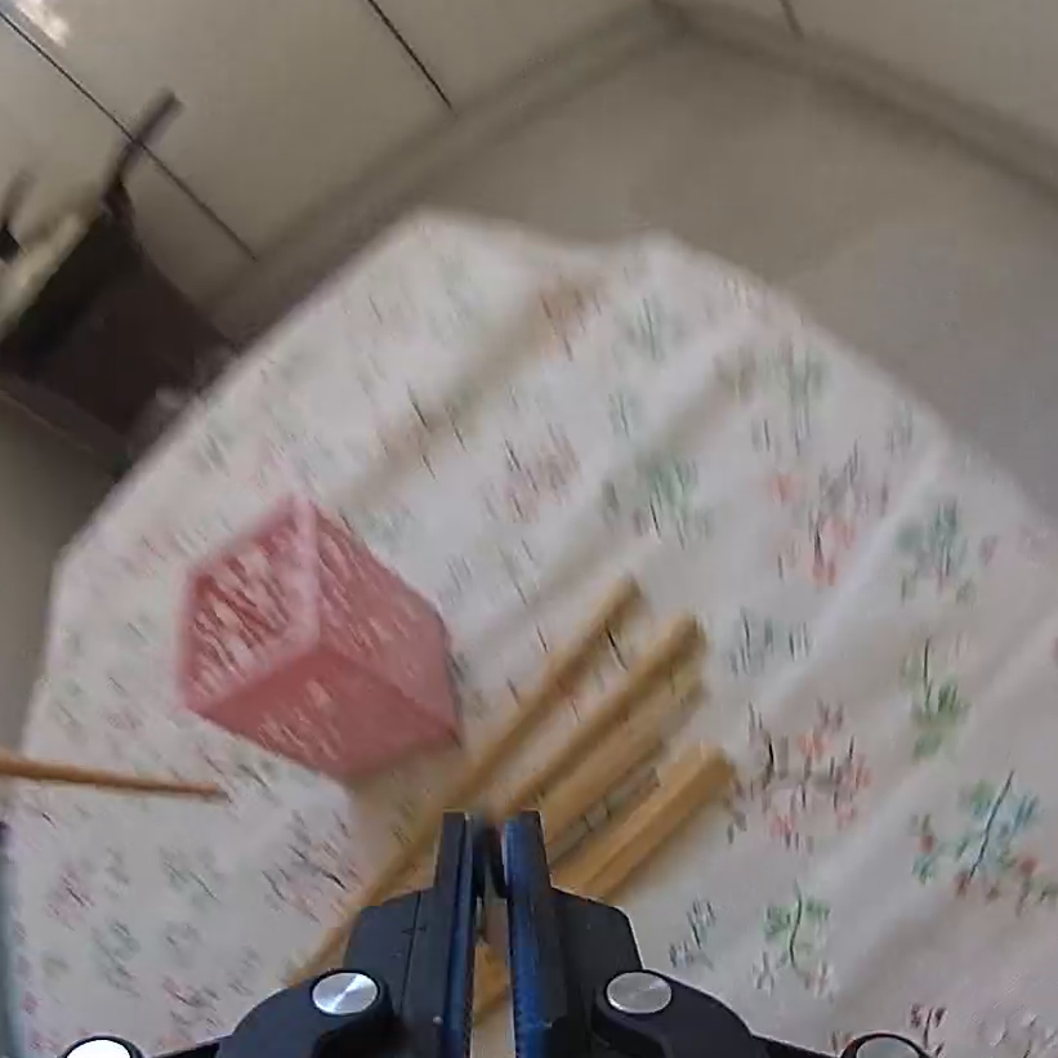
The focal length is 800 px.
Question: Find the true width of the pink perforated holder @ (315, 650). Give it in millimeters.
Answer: 118 millimeters.

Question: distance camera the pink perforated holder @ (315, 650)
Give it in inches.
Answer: 10.4 inches.

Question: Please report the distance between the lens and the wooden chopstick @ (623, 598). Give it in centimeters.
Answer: 32.9 centimeters.

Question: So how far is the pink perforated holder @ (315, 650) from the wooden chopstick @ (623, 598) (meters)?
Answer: 0.133 meters.

